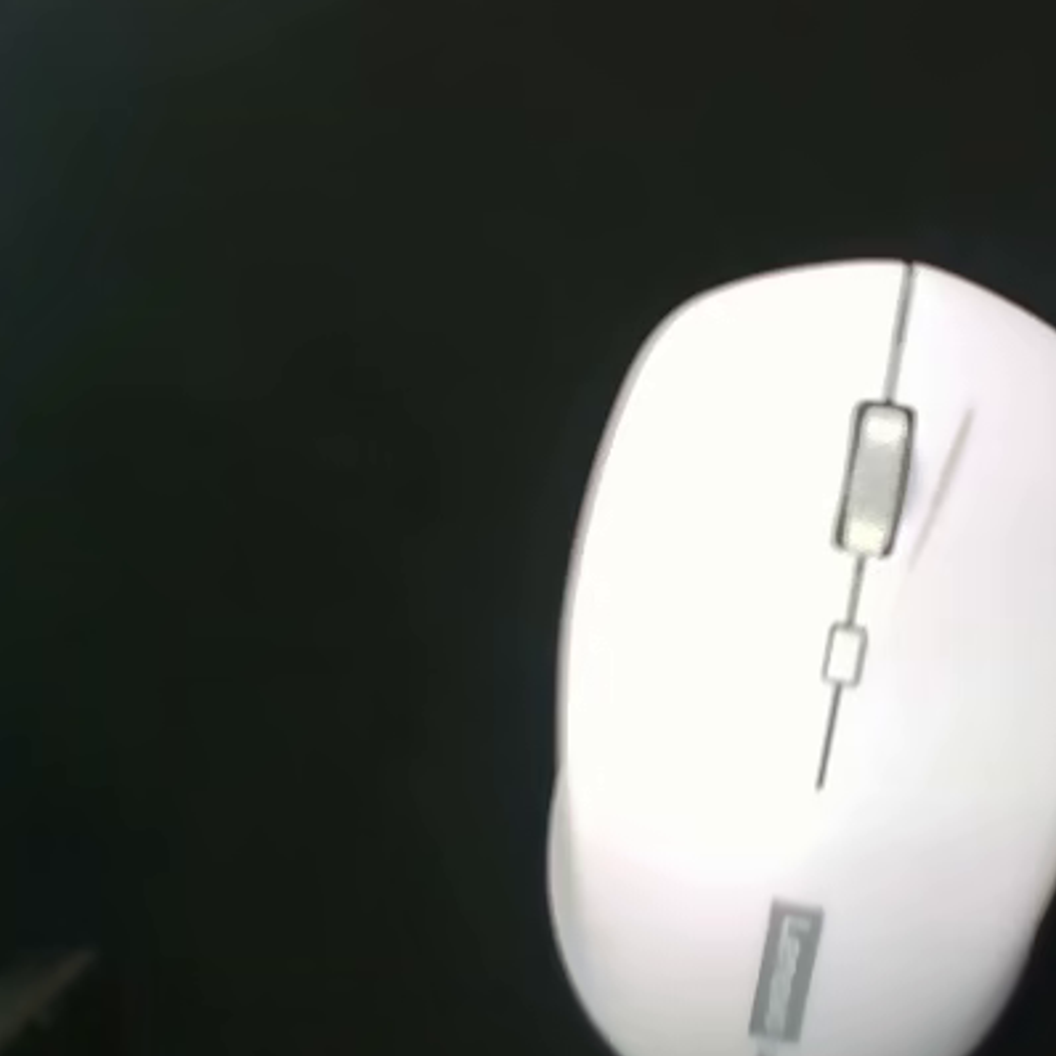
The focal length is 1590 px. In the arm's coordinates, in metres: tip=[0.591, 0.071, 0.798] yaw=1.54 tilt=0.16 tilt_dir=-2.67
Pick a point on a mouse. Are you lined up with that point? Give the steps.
Mouse: pixel (842, 699)
Where the gripper would land: (765, 803)
Gap right in the picture ≈ 0.008 m
Gap up in the picture ≈ 0.010 m
Picture right, in the arm's axes = (cos(yaw), sin(yaw)) = (cos(1.54), sin(1.54)) = (0.031, 1.000)
Picture up, in the arm's axes = (-sin(yaw), cos(yaw)) = (-1.000, 0.031)
Move = gap right × picture right + gap up × picture up = 0.008 × (0.031, 1.000) + 0.010 × (-1.000, 0.031) = (-0.010, 0.008) m
Target = tip + move = (0.591, 0.071) + (-0.010, 0.008) = (0.581, 0.079) m
Length of the move = √((-0.010)² + 0.008²) = 0.013 m
Lined up (within 0.02 m)? 0.013 < 0.02, so yes
